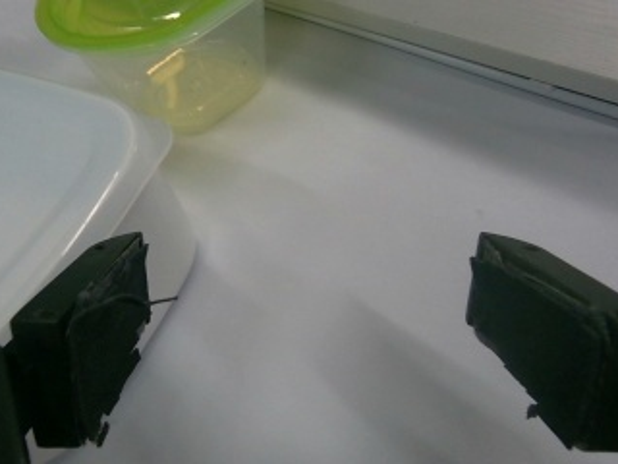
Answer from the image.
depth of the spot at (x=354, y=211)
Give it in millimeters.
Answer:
168 millimeters
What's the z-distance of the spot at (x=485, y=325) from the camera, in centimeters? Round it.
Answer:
9 centimeters
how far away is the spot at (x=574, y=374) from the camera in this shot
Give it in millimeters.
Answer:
67 millimeters
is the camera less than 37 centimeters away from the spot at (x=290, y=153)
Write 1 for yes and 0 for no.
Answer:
1
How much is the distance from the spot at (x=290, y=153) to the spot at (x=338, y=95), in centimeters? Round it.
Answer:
4 centimeters
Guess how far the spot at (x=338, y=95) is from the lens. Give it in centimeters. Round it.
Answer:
20 centimeters
